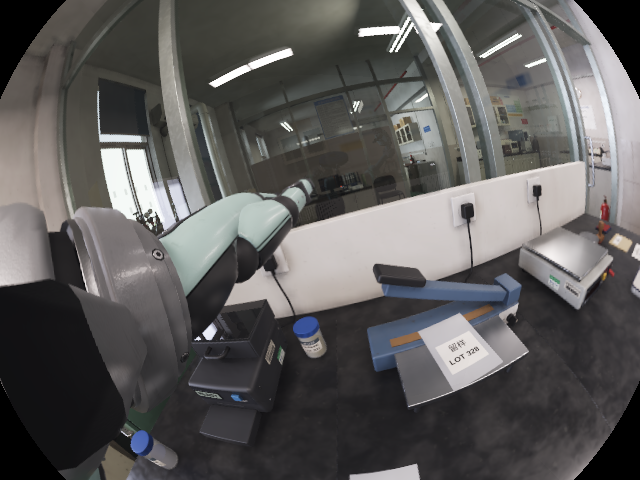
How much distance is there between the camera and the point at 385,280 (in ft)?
0.923

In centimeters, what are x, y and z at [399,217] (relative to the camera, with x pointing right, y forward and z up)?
(20.4, 51.4, 5.8)

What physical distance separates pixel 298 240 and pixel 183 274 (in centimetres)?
49.3

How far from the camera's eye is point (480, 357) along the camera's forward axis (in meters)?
0.237

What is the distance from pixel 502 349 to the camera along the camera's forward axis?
225 mm

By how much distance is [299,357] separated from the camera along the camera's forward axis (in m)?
0.455

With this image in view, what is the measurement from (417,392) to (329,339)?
284 mm

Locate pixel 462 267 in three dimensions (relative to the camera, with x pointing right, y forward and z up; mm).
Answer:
(445, 550, -86)

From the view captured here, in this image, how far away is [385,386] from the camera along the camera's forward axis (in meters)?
0.317

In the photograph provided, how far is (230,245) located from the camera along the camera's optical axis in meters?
0.077

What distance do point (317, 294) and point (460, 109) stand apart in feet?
2.548

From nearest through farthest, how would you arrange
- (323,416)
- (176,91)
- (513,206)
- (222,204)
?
(222,204), (323,416), (513,206), (176,91)

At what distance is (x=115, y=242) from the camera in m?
0.031

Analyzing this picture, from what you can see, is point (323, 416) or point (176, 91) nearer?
point (323, 416)

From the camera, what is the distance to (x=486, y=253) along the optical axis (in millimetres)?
531

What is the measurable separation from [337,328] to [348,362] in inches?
4.88

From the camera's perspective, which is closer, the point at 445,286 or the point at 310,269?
the point at 445,286

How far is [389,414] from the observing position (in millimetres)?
258

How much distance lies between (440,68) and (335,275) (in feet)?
2.559

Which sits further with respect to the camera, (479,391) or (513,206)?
(513,206)

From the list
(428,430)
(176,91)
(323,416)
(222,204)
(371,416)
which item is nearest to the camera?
(222,204)

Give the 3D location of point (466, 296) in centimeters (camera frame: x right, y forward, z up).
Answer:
(25.3, 29.4, -9.8)

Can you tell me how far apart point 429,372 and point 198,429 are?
48.3 centimetres
